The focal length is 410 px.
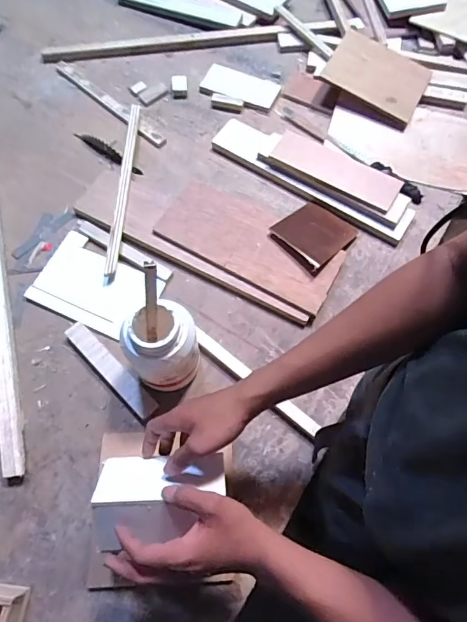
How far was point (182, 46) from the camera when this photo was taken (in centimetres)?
95.3

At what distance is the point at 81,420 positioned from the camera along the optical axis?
61.1 centimetres

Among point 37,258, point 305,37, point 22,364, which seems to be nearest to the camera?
point 22,364

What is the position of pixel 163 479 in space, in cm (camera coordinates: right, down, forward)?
(-7.8, 19.0, 46.6)

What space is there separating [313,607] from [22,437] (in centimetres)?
44.3

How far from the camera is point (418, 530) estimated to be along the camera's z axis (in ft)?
0.944

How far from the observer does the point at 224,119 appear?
0.848m

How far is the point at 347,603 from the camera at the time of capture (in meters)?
0.357

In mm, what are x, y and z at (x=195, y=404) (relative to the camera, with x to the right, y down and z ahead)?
(-43, 103, 459)

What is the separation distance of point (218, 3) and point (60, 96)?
0.462 meters

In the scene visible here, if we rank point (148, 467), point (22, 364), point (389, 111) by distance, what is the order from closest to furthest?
point (148, 467)
point (22, 364)
point (389, 111)

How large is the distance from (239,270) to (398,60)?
0.623 m

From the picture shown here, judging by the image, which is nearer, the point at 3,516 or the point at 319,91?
the point at 3,516

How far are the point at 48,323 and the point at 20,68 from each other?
64.2cm

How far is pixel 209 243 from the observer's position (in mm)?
707

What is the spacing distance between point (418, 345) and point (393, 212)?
0.421 m

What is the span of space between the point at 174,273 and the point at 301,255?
0.708 feet

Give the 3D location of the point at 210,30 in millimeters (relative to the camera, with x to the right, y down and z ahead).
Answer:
(-54, -659, 971)

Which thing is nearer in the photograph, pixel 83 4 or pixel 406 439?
pixel 406 439

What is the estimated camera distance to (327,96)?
85.2 cm

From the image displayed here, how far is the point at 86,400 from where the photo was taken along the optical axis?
622mm

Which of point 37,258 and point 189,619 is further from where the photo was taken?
point 37,258

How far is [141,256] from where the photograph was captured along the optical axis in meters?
0.721
